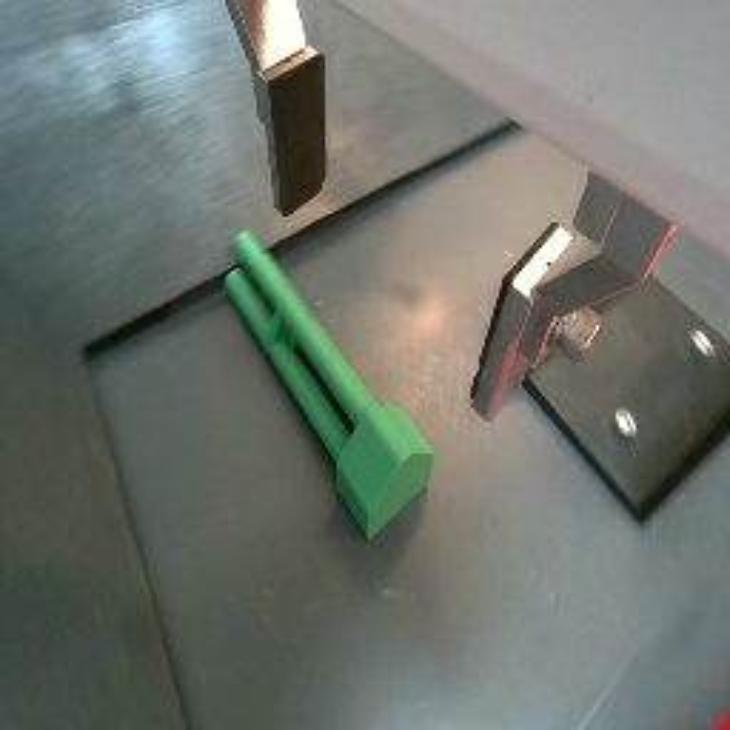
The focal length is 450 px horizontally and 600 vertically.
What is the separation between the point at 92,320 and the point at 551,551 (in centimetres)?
25.7

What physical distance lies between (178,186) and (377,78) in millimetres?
153

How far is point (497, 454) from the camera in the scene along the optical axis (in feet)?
0.767

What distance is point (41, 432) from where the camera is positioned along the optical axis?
7.67 inches

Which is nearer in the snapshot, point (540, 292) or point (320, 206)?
point (540, 292)

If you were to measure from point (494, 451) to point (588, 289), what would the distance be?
14.9cm

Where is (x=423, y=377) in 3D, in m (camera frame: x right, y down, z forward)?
(0.038, 0.004, 0.256)

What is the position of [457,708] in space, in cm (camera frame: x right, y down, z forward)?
(4.1, 10.3, 17.8)

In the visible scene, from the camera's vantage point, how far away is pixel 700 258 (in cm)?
31.2

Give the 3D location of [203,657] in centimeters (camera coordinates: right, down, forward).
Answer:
(-6.3, 9.0, 18.4)

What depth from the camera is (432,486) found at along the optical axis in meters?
0.224

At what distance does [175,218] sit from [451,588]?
0.216m

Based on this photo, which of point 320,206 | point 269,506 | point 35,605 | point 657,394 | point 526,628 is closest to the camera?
point 35,605

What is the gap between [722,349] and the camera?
0.262 meters

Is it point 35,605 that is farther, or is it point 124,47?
point 124,47

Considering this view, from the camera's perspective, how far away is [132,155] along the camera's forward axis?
0.833 ft

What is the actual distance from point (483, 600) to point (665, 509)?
0.104m

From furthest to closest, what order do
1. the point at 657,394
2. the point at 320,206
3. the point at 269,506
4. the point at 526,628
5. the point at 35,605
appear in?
the point at 320,206 > the point at 657,394 > the point at 269,506 > the point at 526,628 > the point at 35,605

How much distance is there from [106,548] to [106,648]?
0.034 meters

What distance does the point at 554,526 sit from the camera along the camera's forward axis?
216 millimetres

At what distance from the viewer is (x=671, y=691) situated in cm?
18.4

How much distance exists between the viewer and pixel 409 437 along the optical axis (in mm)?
199

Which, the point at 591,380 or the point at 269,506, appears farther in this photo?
the point at 591,380
